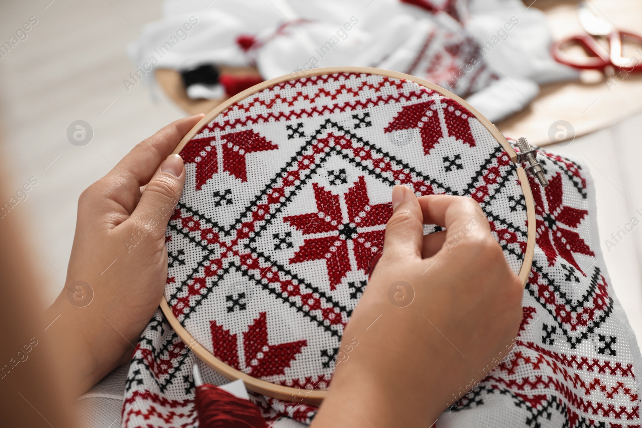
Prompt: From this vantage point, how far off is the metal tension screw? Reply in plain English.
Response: About 315 mm.

